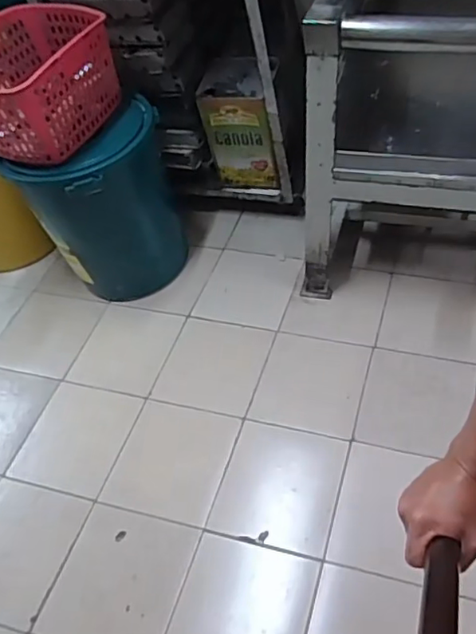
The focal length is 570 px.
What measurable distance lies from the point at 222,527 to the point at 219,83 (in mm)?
1306

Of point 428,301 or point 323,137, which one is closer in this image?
point 323,137

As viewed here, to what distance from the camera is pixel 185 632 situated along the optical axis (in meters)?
1.312

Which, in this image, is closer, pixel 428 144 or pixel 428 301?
pixel 428 144

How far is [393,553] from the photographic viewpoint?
131.3 cm

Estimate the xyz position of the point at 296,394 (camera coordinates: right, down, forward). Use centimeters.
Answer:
(16.9, 21.3, 160.7)

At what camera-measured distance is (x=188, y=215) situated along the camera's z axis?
213.7cm

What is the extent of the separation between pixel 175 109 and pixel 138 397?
900 mm

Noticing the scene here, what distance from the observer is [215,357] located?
1.744 m

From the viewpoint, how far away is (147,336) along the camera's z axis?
1.837 meters

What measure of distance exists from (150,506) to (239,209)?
3.539 ft

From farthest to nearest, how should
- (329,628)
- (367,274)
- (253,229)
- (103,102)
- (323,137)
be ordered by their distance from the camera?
(253,229), (367,274), (103,102), (323,137), (329,628)

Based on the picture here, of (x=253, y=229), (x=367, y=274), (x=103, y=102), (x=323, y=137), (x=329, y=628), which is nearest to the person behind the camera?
(x=329, y=628)

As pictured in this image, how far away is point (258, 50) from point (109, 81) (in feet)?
1.374

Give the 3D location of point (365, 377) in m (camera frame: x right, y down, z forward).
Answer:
(0.362, 0.167, 1.581)

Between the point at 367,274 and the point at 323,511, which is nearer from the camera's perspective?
the point at 323,511

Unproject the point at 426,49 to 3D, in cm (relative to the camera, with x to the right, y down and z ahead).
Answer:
(40.0, -56.9, 114.0)

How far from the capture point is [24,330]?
195.5cm

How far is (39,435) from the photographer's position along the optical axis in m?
1.682

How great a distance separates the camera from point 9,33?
1571 mm

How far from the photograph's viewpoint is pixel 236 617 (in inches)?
51.65

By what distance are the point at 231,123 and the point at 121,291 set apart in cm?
64.5

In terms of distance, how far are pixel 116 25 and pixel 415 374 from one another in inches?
50.55
